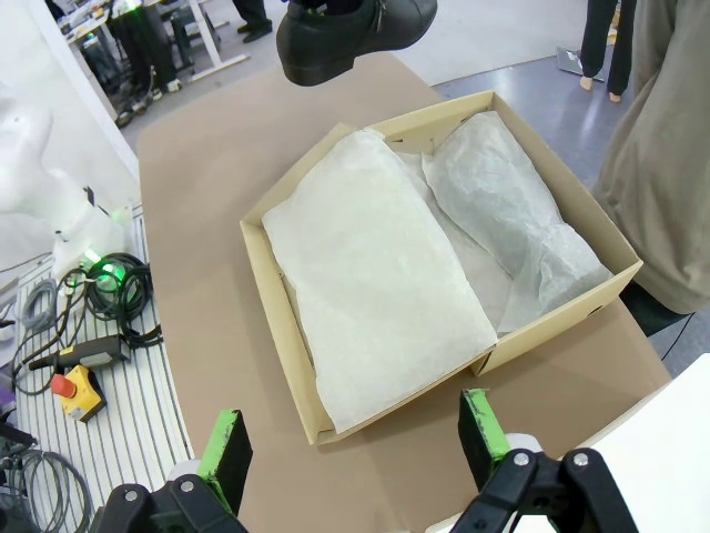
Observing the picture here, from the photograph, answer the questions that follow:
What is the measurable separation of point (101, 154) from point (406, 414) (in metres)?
2.383

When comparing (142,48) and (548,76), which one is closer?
(548,76)

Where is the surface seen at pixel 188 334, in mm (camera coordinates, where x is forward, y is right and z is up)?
(578, -244, -84)

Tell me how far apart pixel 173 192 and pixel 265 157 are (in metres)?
0.212

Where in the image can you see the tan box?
(276,289)

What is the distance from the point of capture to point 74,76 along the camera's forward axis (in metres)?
1.642

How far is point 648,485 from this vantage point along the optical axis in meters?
0.244

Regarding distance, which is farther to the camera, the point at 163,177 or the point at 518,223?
the point at 163,177

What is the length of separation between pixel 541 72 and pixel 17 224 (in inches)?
123.29

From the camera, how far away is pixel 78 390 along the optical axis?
2.087ft

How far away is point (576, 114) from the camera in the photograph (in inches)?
64.71

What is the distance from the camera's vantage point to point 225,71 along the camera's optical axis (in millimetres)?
2693

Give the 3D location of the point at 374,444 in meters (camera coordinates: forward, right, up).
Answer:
(0.431, 0.029, -0.186)

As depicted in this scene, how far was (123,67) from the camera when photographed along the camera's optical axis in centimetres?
294.8

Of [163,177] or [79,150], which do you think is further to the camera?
[79,150]

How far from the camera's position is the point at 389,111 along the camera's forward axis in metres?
0.679

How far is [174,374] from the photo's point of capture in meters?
0.550

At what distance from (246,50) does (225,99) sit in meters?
2.389
